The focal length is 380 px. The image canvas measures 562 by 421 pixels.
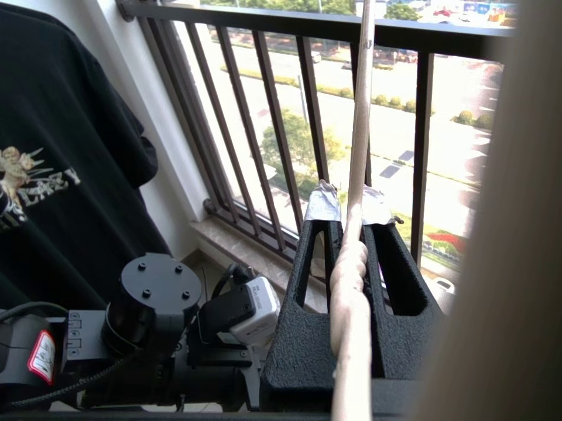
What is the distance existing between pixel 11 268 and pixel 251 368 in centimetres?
47.1

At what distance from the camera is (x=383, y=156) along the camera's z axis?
2.670 feet

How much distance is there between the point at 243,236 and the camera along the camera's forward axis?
156.6 cm

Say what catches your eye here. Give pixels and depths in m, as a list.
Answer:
- black T-shirt (25, 176): 0.623 m

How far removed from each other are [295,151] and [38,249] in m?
0.64

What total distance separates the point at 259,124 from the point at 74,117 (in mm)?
521

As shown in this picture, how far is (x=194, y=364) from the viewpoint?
0.33m

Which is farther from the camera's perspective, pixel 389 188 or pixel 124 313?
pixel 389 188

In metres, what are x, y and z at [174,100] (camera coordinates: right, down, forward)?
(-0.400, -0.419, 1.492)

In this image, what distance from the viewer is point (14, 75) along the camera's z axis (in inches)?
24.24

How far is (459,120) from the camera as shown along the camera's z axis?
0.63 metres

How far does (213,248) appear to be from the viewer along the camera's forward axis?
1708mm

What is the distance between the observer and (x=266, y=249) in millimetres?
1481

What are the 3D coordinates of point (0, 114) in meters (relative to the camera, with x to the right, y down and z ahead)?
(-0.410, -0.141, 0.597)

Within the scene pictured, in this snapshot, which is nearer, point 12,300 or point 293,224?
point 12,300

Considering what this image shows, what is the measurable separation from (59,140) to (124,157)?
13.0 cm

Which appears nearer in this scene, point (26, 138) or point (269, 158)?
point (26, 138)

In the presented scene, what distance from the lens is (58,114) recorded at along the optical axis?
0.67 m
